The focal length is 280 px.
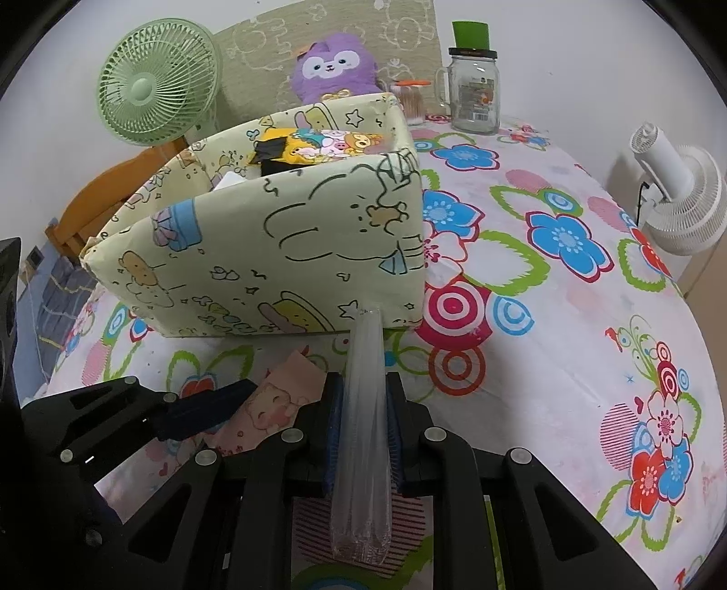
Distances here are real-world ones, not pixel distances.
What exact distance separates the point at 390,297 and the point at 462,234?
10.3 centimetres

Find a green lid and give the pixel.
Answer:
(471, 36)

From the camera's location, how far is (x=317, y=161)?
12.1cm

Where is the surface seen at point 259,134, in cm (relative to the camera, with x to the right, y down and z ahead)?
(-8.4, -14.4, 18.5)

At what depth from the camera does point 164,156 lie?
44.4 centimetres

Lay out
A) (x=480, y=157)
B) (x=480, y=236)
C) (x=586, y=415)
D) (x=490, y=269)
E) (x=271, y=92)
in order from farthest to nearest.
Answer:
1. (x=271, y=92)
2. (x=480, y=157)
3. (x=480, y=236)
4. (x=490, y=269)
5. (x=586, y=415)

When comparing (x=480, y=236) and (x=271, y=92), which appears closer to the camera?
(x=480, y=236)

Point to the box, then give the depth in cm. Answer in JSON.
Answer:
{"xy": [290, 254], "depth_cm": 10.5}

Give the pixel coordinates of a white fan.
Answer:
[676,200]

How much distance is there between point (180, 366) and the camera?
0.537 feet

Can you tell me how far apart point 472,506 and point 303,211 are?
0.098 metres

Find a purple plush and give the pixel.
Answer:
[333,67]

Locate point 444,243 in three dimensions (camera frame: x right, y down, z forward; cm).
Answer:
(5.9, -4.8, 18.9)

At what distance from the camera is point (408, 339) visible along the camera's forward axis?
0.148 metres

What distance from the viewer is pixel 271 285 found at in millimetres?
120

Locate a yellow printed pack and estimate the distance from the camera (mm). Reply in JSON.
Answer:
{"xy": [313, 145], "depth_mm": 132}

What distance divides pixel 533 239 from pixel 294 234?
0.177 m

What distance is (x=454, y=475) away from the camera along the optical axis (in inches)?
2.36

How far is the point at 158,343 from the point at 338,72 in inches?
16.40

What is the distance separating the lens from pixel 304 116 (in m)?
0.177

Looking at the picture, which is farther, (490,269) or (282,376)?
(490,269)

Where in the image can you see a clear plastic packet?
(363, 435)

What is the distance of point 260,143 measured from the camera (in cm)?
12.8
